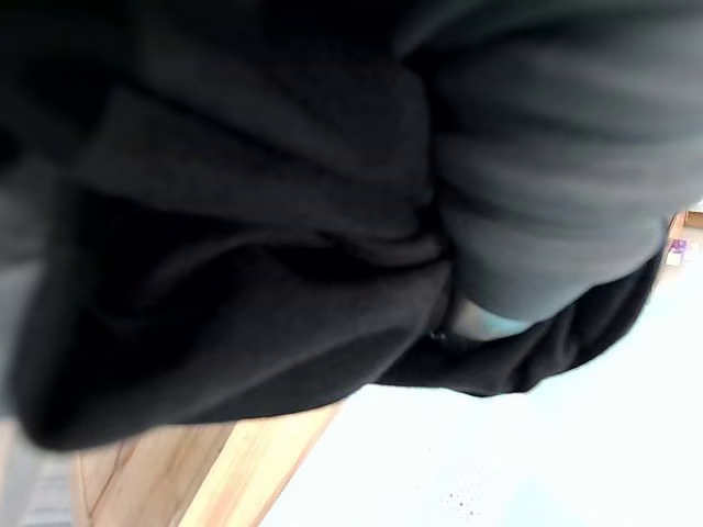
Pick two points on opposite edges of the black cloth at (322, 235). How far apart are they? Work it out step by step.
Actual span ≈ 7.1 cm
Edges: (296, 33), (343, 398)
Span in pixels = √((343 - 296)² + (398 - 33)²) = 368 px
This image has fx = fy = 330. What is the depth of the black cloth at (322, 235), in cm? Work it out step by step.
Distance = focal length · actual span / span in pixels = 330 · 7.1 / 368 = 6.4 cm
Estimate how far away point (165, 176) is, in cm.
5.2
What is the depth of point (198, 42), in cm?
4.7
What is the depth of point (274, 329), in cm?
6.3
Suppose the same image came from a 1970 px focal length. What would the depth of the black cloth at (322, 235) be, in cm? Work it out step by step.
Distance = focal length · actual span / span in pixels = 1970 · 7.1 / 368 = 38.0 cm
